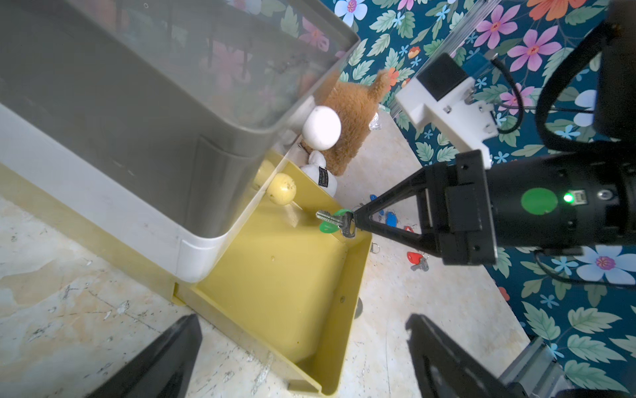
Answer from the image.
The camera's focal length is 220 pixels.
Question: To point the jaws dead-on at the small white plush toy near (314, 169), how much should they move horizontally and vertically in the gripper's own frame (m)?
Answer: It's 0.011 m right and 0.033 m down in the gripper's frame.

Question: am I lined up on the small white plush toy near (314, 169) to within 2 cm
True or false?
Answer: False.

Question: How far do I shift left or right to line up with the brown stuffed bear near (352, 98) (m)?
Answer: Just about 0.073 m right.

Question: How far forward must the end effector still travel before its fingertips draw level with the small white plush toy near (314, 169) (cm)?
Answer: Around 28.1 cm to go.

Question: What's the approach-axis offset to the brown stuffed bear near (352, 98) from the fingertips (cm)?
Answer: 33.2 cm ahead.

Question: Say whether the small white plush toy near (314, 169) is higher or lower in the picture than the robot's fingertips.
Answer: The small white plush toy near (314, 169) is higher in the picture.

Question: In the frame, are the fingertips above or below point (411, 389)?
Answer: The fingertips appear above point (411, 389) in the frame.

